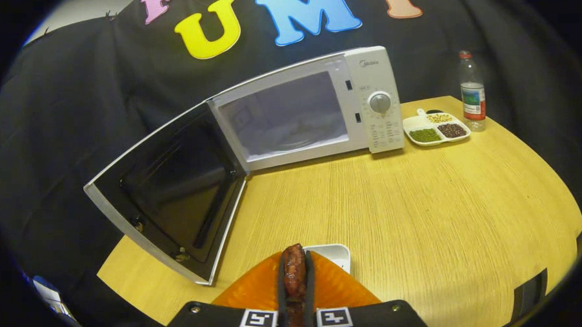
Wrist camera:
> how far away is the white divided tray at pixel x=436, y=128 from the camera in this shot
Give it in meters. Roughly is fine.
Around 0.41 m
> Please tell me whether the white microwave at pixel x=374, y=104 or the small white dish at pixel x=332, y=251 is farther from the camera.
The white microwave
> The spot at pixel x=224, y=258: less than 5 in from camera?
Nope
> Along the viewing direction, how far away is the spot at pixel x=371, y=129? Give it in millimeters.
Around 383 mm
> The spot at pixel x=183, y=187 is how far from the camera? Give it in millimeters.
Around 271 mm
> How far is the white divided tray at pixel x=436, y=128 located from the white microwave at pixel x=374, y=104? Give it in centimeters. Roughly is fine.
Around 20 cm
